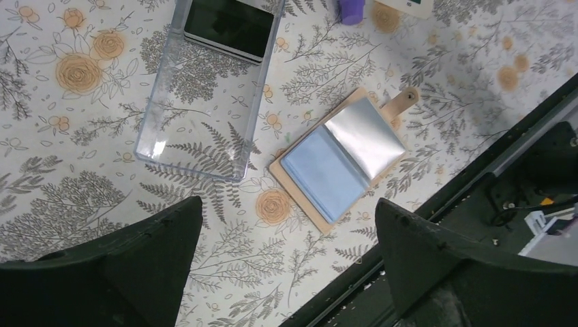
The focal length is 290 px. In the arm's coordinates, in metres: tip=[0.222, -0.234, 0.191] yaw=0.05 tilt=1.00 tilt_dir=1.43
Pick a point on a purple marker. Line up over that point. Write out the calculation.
Purple marker: pixel (347, 20)
Where the gripper would land: (241, 199)
Offset right in the image ~ 0.123 m
Offset up in the image ~ 0.220 m
Image right, in the arm's axes = (cos(yaw), sin(yaw)) = (cos(0.05), sin(0.05)) = (0.999, 0.050)
Image up, in the arm's axes = (-sin(yaw), cos(yaw)) = (-0.050, 0.999)
Move = offset right * image right + offset up * image up = 0.123 * (0.999, 0.050) + 0.220 * (-0.050, 0.999) = (0.112, 0.226) m
Target = tip + move = (0.222, -0.234) + (0.112, 0.226) = (0.334, -0.008) m
Distance to move = sqrt(0.112**2 + 0.226**2) = 0.252 m
Lined up already (within 0.02 m)? 0.252 >= 0.02, so no
